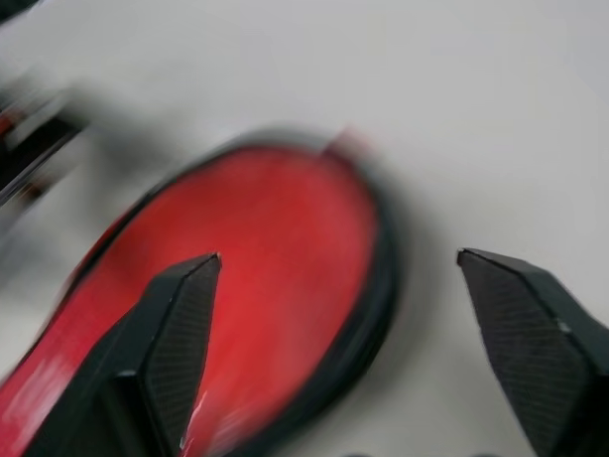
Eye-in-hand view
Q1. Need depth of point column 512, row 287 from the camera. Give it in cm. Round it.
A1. 8 cm or so.

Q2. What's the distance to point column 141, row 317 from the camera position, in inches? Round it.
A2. Maybe 3 in.

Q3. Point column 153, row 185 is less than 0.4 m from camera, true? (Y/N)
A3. Y

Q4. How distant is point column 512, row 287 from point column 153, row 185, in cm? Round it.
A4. Just about 24 cm.

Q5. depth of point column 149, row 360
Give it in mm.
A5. Estimated at 60 mm.

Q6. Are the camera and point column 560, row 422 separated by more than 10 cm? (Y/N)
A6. N

